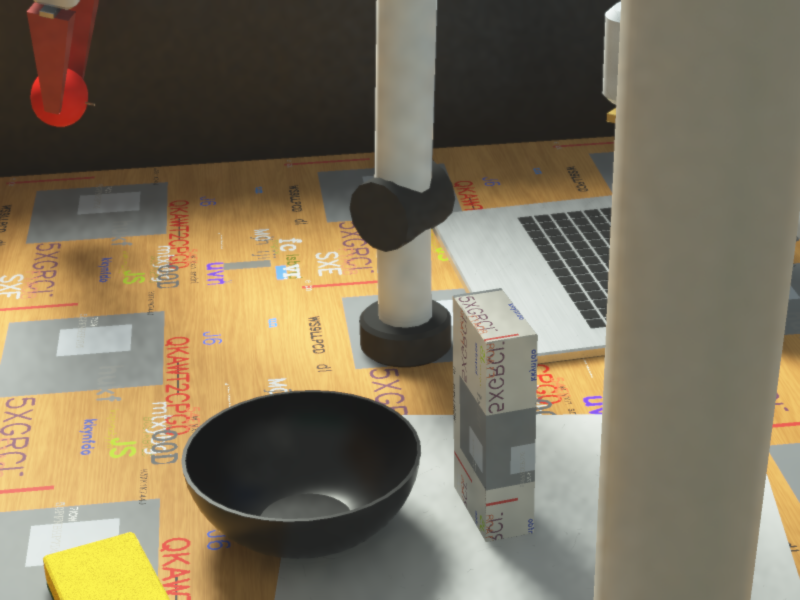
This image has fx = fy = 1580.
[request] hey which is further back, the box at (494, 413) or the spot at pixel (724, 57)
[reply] The box at (494, 413)
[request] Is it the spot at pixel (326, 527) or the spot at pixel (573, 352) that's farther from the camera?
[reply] The spot at pixel (573, 352)
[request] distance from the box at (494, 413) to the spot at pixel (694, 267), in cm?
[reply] 53.0 cm
